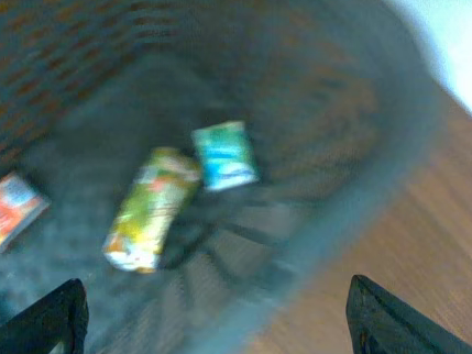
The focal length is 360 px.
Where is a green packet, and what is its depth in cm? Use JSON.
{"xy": [166, 183], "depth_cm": 38.4}
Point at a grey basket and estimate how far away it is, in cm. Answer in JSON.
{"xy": [44, 72], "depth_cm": 36.0}
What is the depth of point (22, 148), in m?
0.418
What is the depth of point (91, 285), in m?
0.407
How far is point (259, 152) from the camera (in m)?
0.440
